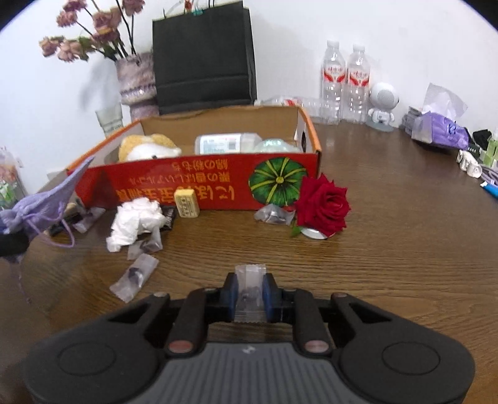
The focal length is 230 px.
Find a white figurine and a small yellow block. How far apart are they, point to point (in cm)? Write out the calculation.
White figurine: pixel (384, 97), depth ≈ 46.1 cm
Small yellow block: pixel (185, 199), depth ≈ 24.3 cm
Offset across the image ≈ 51.4 cm
Depth offset = 46.1 - 24.3 = 21.8 cm
Distance = √(offset across the image² + depth offset²) = √(51.4² + 21.8²) = 55.8 cm
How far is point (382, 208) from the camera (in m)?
0.255
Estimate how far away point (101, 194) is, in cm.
26.5
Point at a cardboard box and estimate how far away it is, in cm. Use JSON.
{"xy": [225, 181], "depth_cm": 23.6}
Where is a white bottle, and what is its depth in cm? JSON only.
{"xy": [355, 97], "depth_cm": 50.1}
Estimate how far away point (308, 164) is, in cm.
21.3
